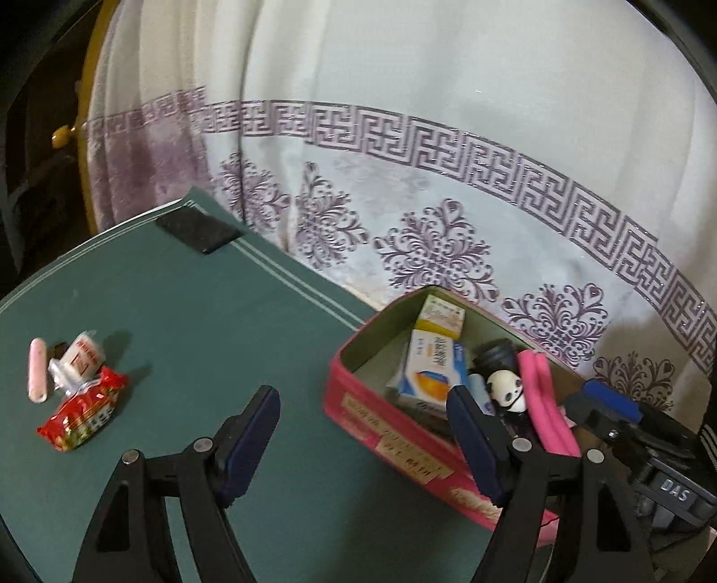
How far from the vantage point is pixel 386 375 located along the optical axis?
260 mm

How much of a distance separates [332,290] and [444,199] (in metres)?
0.17

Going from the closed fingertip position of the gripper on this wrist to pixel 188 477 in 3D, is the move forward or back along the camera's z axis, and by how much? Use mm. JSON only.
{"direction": "back", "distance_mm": 77}

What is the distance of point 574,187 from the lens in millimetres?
157

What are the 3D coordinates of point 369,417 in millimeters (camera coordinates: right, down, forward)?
(4, 70, 179)

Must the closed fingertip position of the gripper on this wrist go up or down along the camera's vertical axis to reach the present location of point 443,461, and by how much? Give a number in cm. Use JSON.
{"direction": "down", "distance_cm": 5.7}

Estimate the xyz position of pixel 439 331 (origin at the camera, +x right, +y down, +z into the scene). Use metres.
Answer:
(0.074, 0.016, 0.260)

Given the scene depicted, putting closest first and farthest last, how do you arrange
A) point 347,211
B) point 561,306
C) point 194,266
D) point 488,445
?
point 488,445, point 561,306, point 347,211, point 194,266

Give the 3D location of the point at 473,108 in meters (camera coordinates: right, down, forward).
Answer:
(0.095, -0.178, 0.174)

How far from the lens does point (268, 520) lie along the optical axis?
146 mm

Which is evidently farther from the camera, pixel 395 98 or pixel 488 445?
pixel 395 98

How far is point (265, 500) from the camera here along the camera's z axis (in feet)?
0.51

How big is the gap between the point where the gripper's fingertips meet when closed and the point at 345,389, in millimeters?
56

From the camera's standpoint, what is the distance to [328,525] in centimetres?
15.3

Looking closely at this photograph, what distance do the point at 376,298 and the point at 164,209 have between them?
43.8 centimetres

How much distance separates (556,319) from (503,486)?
0.753 ft

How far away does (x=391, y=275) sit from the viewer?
0.32 meters

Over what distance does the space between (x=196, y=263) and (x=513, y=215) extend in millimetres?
376

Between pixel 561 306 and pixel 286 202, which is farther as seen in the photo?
pixel 286 202

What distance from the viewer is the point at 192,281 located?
29.4 centimetres

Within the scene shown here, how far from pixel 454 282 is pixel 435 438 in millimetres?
187

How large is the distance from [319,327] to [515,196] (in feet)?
0.77

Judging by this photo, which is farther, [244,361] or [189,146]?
[189,146]

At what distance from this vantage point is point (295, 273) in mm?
348

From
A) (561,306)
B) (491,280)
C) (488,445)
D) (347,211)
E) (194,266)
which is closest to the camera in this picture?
(488,445)

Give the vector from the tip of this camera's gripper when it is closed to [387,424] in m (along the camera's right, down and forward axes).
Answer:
(0.016, 0.037, 0.040)

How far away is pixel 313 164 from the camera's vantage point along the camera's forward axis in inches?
10.28
